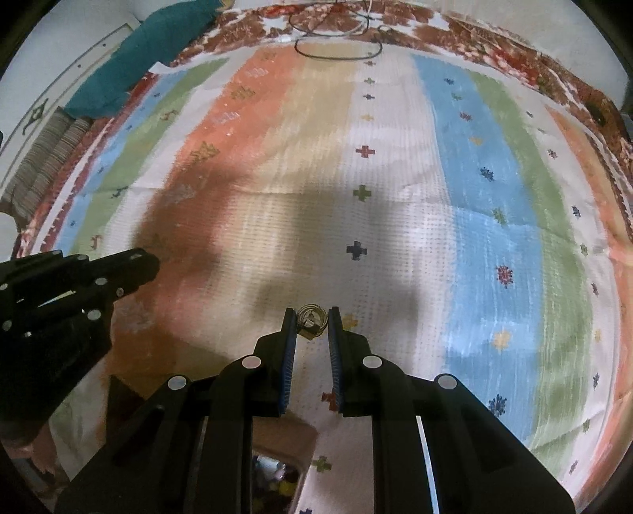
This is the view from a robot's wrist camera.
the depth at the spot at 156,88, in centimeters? 38.2 cm
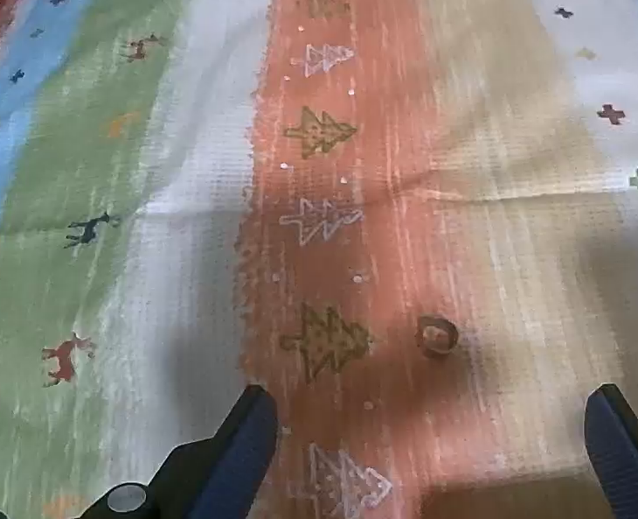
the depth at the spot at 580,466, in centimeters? 20.6 cm
